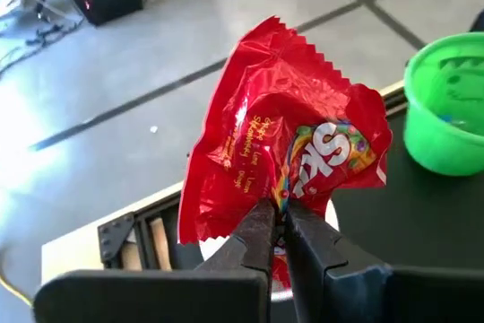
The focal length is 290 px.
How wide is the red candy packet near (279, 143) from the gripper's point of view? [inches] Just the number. 2.9
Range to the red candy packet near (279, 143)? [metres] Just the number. 0.104
